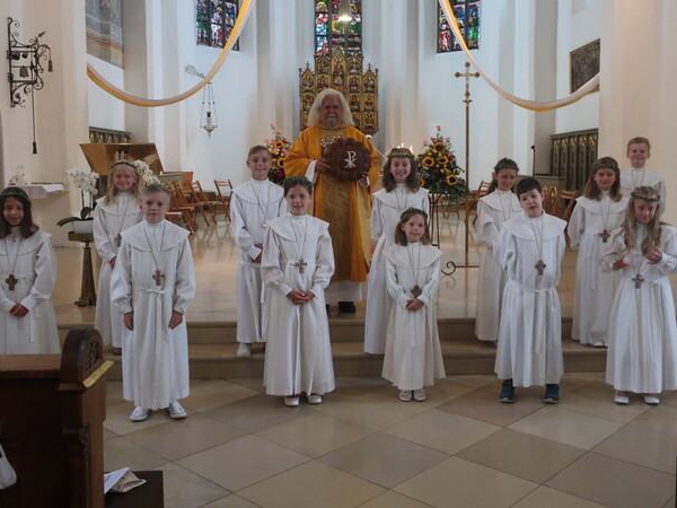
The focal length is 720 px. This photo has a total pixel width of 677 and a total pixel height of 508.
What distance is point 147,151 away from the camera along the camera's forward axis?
12789 mm

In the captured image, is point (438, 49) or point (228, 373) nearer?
point (228, 373)

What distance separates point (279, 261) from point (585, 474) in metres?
2.46

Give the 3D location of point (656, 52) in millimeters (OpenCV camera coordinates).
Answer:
(4907, -3114, 10918)

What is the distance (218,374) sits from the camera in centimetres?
595

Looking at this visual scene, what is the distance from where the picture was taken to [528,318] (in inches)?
200

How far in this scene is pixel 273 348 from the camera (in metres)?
5.14

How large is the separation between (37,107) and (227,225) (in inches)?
208

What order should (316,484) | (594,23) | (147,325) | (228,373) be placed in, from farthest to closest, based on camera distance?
(594,23)
(228,373)
(147,325)
(316,484)

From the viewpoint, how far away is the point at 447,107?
2185 centimetres

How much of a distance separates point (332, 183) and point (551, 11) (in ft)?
44.5

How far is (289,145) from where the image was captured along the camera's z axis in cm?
913

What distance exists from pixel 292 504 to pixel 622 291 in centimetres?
288

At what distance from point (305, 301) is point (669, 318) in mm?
2590

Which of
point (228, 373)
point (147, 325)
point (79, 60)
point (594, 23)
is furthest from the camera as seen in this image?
point (594, 23)

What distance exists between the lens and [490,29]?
2061 centimetres

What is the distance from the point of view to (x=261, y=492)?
378 centimetres

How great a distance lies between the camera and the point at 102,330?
236 inches

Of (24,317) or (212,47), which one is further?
(212,47)

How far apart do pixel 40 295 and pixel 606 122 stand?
921 cm

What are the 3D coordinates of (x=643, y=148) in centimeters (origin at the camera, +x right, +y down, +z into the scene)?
(269, -93, 624)

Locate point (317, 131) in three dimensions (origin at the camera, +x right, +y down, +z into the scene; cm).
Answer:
(-19, -110, 652)

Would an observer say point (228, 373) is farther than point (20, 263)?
Yes
